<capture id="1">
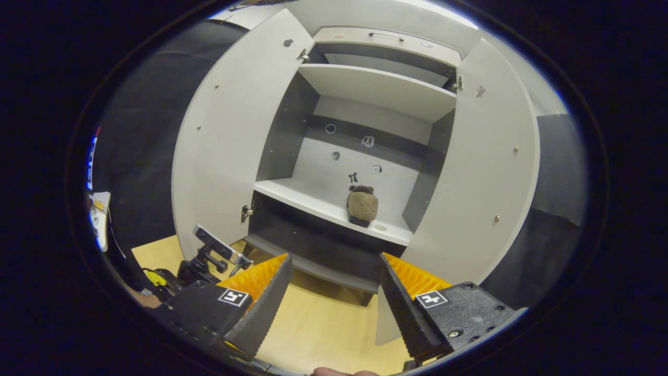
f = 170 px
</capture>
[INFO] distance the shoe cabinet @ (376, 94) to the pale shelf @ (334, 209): 0.451 m
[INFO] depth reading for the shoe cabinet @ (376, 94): 0.460 m
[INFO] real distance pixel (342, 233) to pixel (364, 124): 0.506 m
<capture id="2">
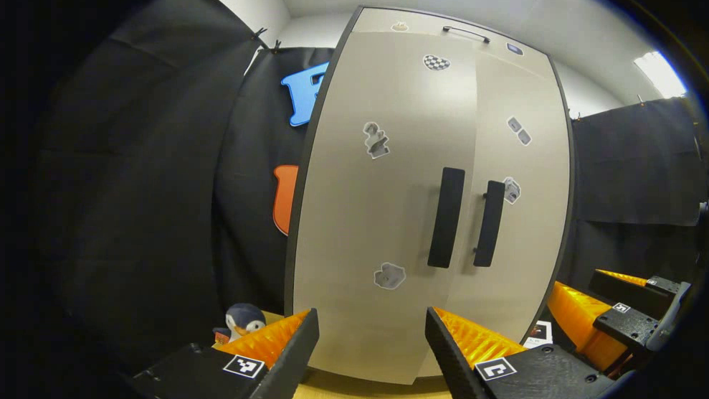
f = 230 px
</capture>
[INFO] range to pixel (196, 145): 0.628 m
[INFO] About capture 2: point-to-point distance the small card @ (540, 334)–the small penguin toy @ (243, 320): 0.882 m
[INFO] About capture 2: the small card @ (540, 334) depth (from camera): 0.433 m
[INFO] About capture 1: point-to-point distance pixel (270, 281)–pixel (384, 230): 0.356 m
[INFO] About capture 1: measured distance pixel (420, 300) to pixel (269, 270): 0.107 m
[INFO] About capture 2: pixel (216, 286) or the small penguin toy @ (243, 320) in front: the small penguin toy @ (243, 320)
